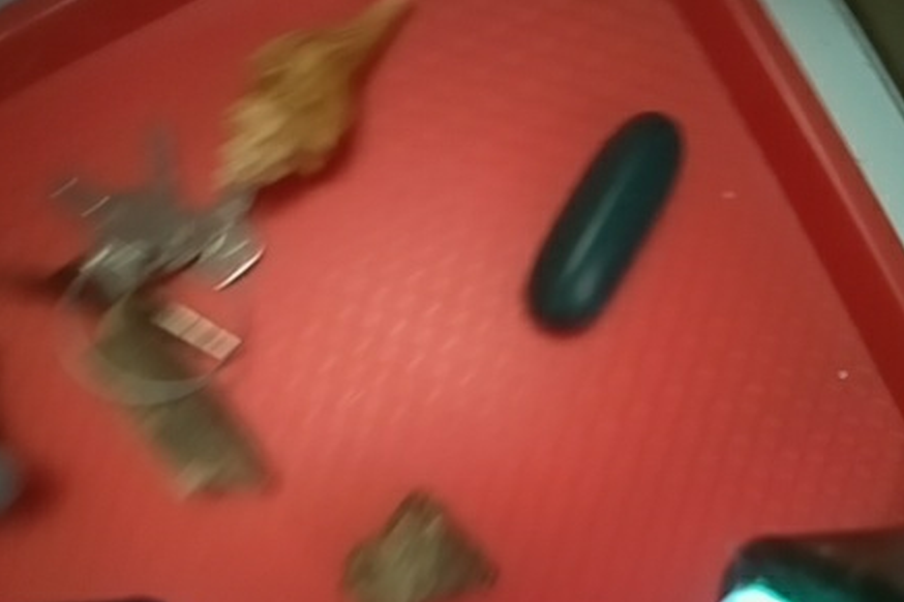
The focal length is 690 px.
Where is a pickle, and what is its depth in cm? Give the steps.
Pixel: (605, 220)
Opposite edges: (545, 328), (666, 116)
Size in the image = sqrt((666 - 545)^2 + (328 - 116)^2) = 244 px
Actual size ≈ 7.9 cm
Depth = focal length * actual size / size in the image = 690 * 7.9 / 244 = 22.3 cm
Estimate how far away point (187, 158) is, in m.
0.226
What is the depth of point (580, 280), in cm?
21.5
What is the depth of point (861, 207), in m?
0.213
